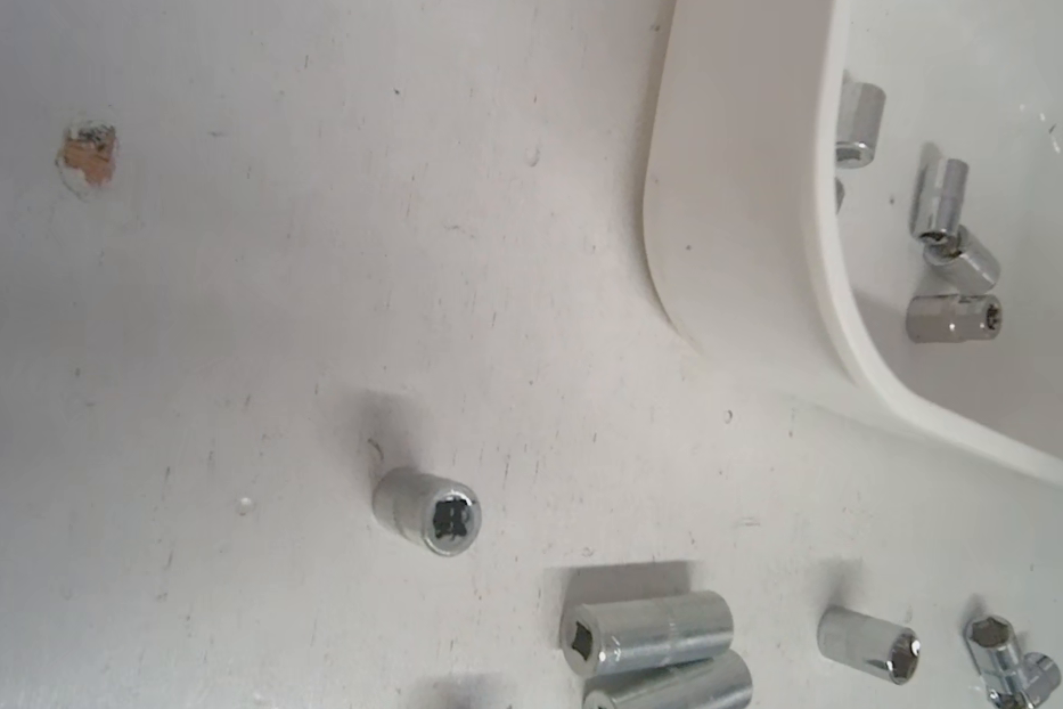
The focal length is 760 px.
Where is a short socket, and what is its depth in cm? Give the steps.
Pixel: (418, 503)
Edges: (377, 483), (478, 534)
Span in the image = √((478 - 377)² + (534 - 483)²) = 113 px
True span ≈ 2.5 cm
Depth = focal length · true span / span in the image = 760 · 2.5 / 113 = 16.8 cm
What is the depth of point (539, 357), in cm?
19.4
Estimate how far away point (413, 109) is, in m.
0.174
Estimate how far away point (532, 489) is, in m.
0.194
